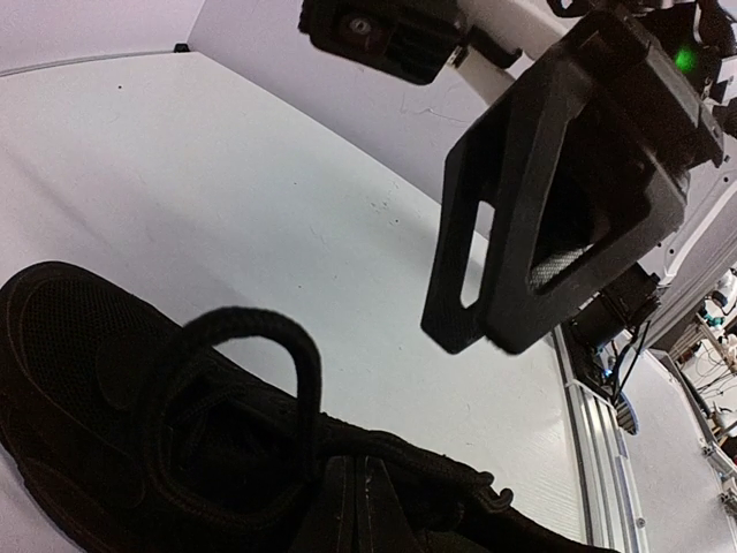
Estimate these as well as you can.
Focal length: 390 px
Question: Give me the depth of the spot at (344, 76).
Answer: Around 577 mm.

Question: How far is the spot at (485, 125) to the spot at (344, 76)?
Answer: Around 529 mm.

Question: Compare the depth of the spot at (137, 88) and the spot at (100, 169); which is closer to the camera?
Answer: The spot at (100, 169).

